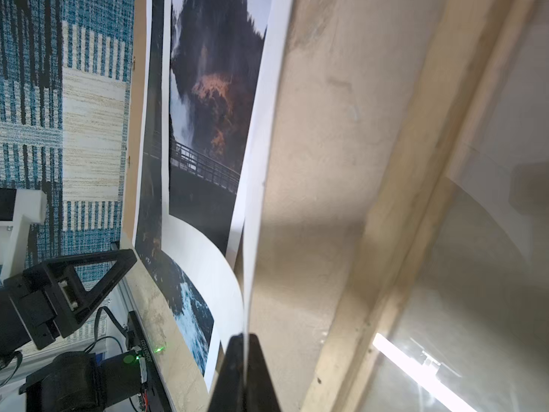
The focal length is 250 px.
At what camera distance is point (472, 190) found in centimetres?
10.6

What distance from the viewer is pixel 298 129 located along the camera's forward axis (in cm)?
16.3

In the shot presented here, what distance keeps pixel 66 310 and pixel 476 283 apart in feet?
0.94

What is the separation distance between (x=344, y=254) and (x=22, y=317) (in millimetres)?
262

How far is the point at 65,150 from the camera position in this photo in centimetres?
46.7

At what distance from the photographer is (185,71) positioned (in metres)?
0.27

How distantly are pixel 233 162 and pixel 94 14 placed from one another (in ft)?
1.55

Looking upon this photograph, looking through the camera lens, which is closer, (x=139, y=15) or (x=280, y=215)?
(x=280, y=215)

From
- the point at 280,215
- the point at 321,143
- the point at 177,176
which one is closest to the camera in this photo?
the point at 321,143

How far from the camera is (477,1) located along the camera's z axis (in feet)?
0.29

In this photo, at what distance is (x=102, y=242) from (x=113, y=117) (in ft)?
0.95

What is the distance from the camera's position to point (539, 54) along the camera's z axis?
0.307ft

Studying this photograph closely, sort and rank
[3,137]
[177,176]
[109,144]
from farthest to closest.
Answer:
[109,144] > [3,137] > [177,176]

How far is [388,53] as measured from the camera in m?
0.12

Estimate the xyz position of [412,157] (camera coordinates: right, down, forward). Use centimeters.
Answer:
(5.0, -1.7, 10.2)

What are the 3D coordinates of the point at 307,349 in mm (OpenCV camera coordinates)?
(20, 85, 163)

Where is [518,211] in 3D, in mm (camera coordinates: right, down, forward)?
(82, 2, 97)

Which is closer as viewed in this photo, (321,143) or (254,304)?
(321,143)

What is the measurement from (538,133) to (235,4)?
201 millimetres

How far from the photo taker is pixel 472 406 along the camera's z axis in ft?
0.35

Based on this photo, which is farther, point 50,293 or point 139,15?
point 139,15

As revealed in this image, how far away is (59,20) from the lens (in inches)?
15.59

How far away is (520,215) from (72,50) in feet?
2.04
